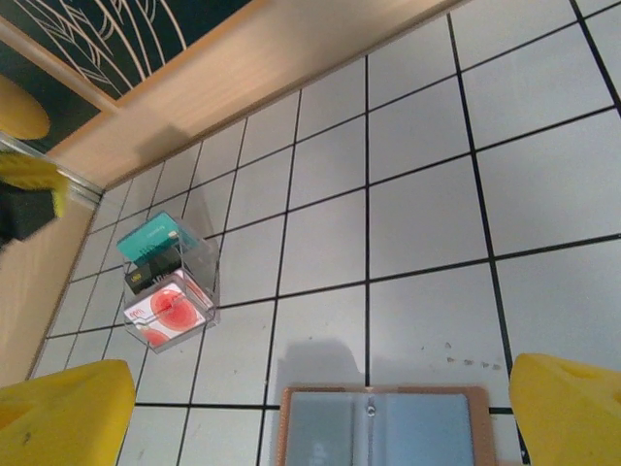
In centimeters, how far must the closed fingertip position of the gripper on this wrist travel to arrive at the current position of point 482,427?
18.9

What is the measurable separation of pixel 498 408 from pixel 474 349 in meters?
0.04

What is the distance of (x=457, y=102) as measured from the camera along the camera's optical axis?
35.4 cm

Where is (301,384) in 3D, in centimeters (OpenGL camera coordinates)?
(-0.7, -12.3, -32.0)

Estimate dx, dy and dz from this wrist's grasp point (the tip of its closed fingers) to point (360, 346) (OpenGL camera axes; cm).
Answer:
(3.8, -5.2, -21.1)

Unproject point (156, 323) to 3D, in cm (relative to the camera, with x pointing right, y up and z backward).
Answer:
(-17.0, -9.6, -42.2)

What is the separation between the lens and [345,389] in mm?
293

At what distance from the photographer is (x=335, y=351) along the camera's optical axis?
315 mm

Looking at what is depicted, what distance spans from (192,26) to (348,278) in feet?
1.30

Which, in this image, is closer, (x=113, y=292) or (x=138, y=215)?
(x=113, y=292)

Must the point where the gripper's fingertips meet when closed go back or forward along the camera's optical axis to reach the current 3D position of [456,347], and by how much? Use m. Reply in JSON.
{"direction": "forward", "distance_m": 0.169}

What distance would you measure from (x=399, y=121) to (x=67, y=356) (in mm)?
578

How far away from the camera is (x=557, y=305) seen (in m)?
0.24

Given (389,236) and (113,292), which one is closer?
(389,236)

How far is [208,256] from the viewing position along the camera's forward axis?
450 millimetres

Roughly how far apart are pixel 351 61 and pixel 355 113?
0.10 meters

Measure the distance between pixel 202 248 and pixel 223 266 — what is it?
0.109ft

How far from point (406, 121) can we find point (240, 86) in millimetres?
298

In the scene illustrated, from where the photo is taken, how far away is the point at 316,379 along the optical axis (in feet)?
1.03

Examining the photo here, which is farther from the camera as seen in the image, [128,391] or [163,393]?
[163,393]

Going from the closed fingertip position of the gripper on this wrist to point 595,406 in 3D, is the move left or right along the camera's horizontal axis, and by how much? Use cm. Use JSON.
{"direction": "right", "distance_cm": 4.7}

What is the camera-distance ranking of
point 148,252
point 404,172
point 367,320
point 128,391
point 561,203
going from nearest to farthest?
1. point 128,391
2. point 561,203
3. point 367,320
4. point 404,172
5. point 148,252

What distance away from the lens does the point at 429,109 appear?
1.219ft

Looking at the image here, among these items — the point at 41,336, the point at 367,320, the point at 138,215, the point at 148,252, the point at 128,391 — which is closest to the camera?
the point at 128,391

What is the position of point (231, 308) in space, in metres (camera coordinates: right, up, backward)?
(-0.085, -0.076, -0.411)

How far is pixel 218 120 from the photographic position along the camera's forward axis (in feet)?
2.08

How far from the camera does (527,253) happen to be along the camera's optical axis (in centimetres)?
26.2
